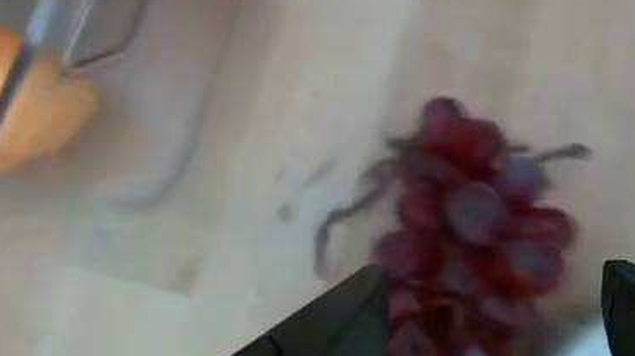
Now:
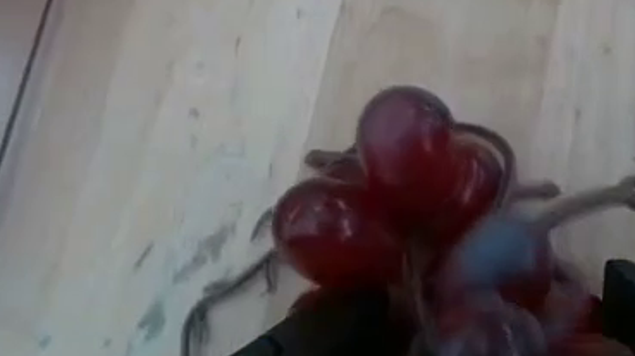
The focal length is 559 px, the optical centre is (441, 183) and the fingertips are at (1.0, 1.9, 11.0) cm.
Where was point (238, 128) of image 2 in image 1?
[340, 101]
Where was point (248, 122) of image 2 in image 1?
[346, 98]
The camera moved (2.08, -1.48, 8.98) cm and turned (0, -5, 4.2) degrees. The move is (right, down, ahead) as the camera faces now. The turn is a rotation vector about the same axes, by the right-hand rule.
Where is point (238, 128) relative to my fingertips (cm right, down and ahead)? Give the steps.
Same point in image 1: (340, 101)
Lens distortion: small
Corrected for the turn = (340, 101) rotated by (0, 5, -4.2) degrees = (384, 108)
Parallax in x = 384 - 238 = 146 px
Pixels from centre = 384 - 441 = -57 px
Depth = (focal length * move right - pixels from centre * move ahead) / parallax = (559 * 2.08 - (-57) * 8.98) / 146 = (1162.72 - (-511.86)) / 146 = 1674.58 / 146 = 11.5 cm
Right of the camera = (x - centre x) * depth / focal length = (238 - 441) * 11.5 / 559 = -4.2 cm
Down from the camera = (y - centre y) * depth / focal length = (128 - 183) * 11.5 / 559 = -1.1 cm
From the fingertips = (right, down, depth) - fingertips = (-4.2, -1.1, 11.5) - (1.0, 1.9, 11.0) = (-5.2, -3.0, 0.5) cm
Between the fingers? no
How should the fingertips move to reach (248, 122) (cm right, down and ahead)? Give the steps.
Same point in image 1: (346, 98)
Lens distortion: small
Corrected for the turn = (346, 98) rotated by (0, 5, -4.2) degrees = (390, 104)
Parallax in x = 390 - 248 = 142 px
Pixels from centre = 390 - 441 = -51 px
Depth = (focal length * move right - pixels from centre * move ahead) / parallax = (559 * 2.08 - (-51) * 8.98) / 142 = (1162.72 - (-457.98)) / 142 = 1620.7 / 142 = 11.4 cm
Right of the camera = (x - centre x) * depth / focal length = (248 - 441) * 11.4 / 559 = -3.9 cm
Down from the camera = (y - centre y) * depth / focal length = (122 - 183) * 11.4 / 559 = -1.2 cm
From the fingertips = (right, down, depth) - fingertips = (-3.9, -1.2, 11.4) - (1.0, 1.9, 11.0) = (-4.9, -3.1, 0.4) cm
Between the fingers? no
